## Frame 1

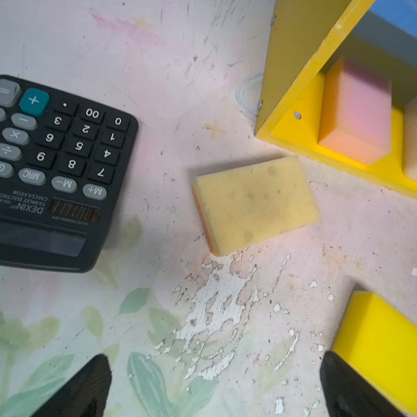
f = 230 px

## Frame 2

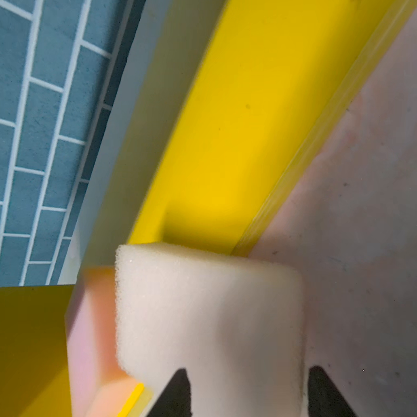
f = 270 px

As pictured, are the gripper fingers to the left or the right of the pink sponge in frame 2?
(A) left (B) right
(B)
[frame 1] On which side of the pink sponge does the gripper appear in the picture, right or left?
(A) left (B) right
(A)
